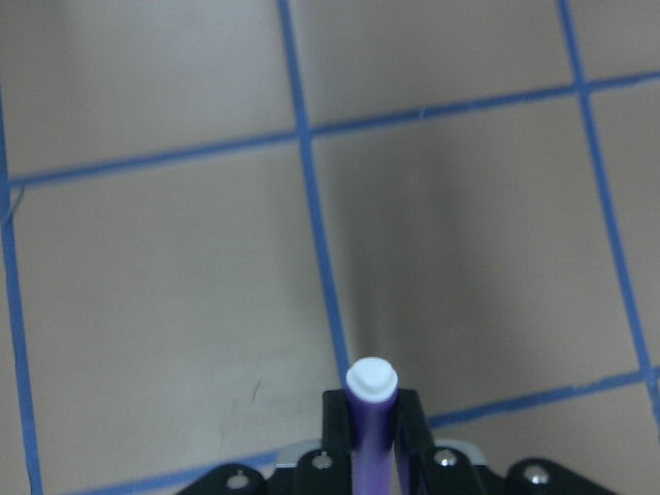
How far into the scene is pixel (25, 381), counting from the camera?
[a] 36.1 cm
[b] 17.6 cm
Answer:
[a]
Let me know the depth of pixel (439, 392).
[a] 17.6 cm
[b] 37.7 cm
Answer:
[b]
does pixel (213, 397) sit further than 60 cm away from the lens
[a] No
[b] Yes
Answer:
[a]
